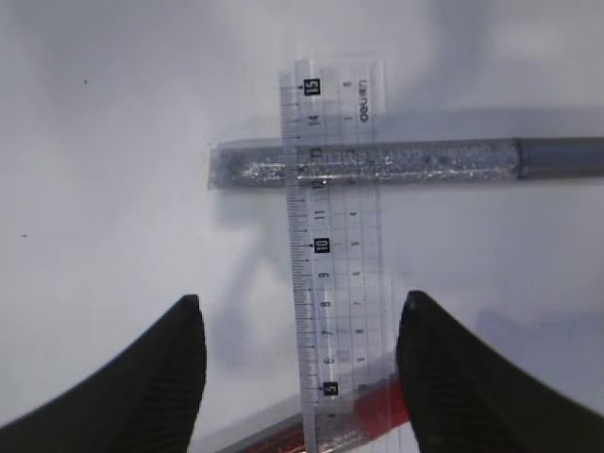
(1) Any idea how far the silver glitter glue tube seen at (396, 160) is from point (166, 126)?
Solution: That's roughly 8.0cm.
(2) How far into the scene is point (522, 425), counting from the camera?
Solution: Its depth is about 6.5cm.
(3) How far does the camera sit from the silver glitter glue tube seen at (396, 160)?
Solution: Depth: 14.8cm.
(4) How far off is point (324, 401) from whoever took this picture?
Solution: 16.7cm, roughly.
